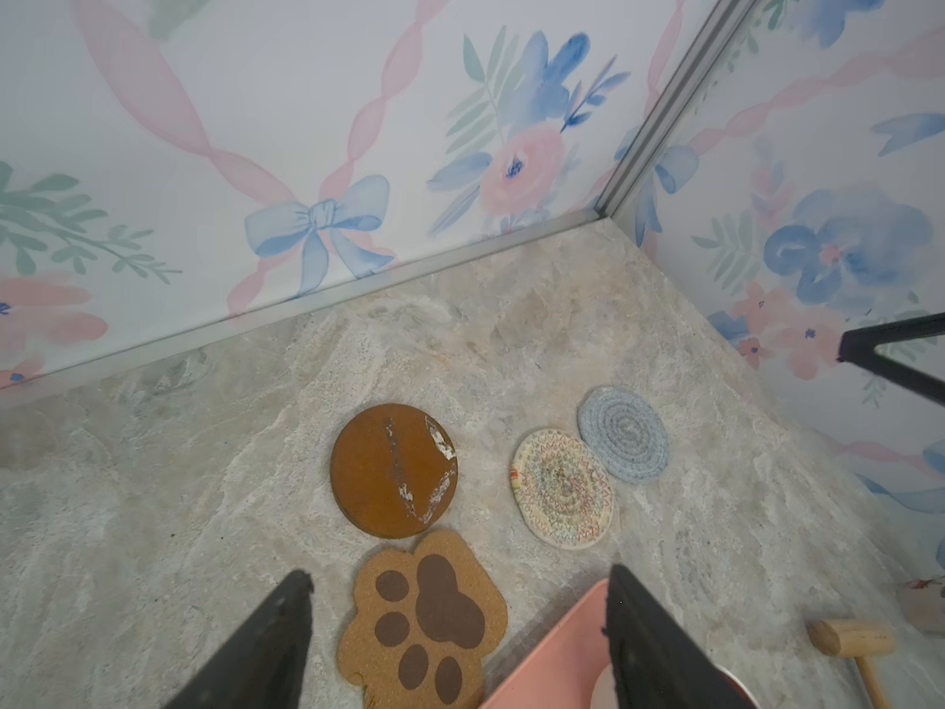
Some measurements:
- I need the width of the brown round coaster at (392, 454). [inches]
- Around 4.1 in across.
- Which of the brown round coaster at (392, 454) and the paw-print coaster at (432, 618) is at the front, depth-wise?
- The paw-print coaster is in front.
